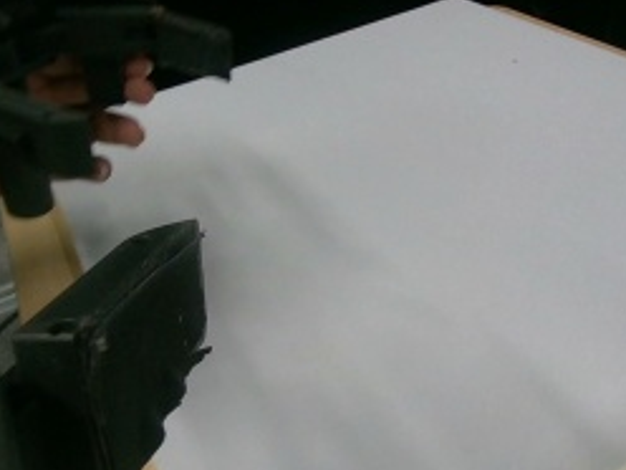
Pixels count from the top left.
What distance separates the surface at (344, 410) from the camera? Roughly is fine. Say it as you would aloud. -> Twenty-seven centimetres.
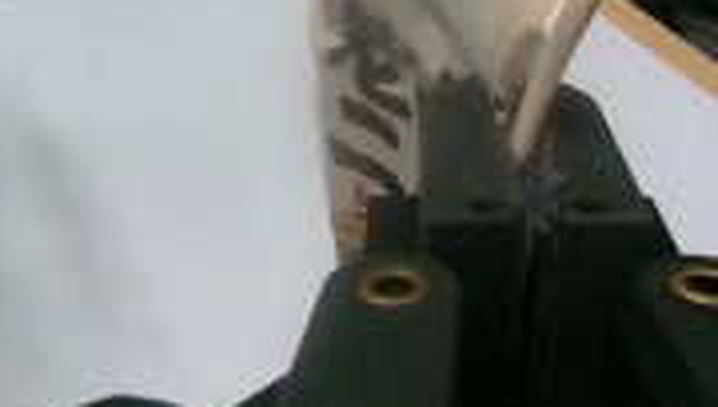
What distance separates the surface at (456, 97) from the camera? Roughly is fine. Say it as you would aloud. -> Eleven centimetres.
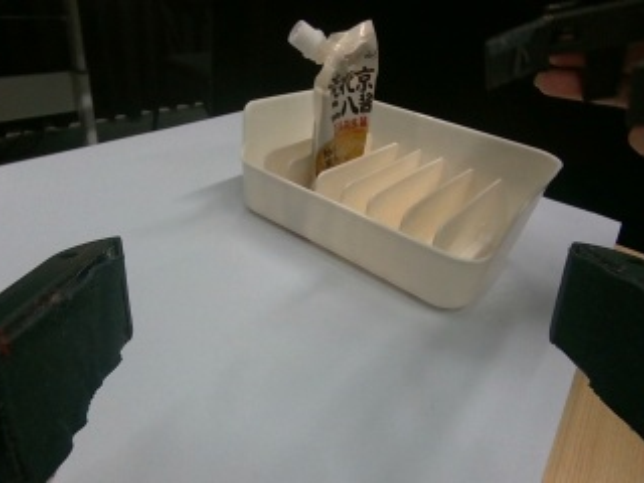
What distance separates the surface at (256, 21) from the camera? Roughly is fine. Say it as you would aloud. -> One hundred thirty-three centimetres.
